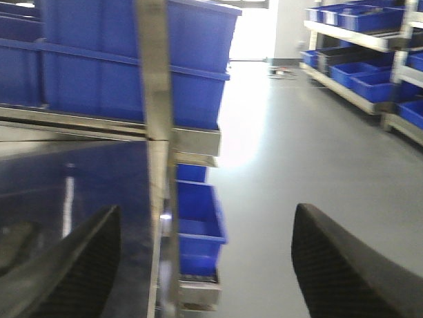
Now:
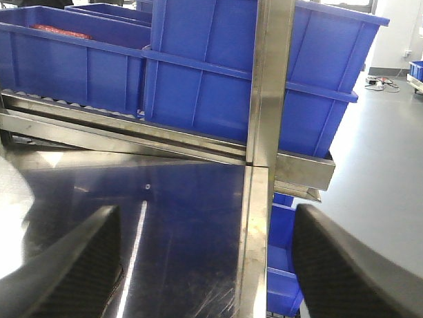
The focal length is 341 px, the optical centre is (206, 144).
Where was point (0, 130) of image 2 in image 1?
out of view
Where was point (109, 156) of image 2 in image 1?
[16, 145]
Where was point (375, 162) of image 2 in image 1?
[279, 140]
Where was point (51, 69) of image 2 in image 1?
out of view
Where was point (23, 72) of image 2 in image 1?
out of view
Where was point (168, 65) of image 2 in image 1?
[64, 56]
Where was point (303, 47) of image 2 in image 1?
[183, 35]
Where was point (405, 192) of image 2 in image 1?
[303, 163]
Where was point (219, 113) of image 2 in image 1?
[119, 98]
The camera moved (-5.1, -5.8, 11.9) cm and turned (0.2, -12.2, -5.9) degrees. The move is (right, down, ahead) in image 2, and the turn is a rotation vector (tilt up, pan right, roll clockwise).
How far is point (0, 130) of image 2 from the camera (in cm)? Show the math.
Match in image 1: out of view, so can't triangulate
Depth by eye ~ 79.2 cm
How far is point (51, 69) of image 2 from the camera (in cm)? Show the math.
Match in image 1: out of view, so can't triangulate
Depth by eye ~ 85.4 cm
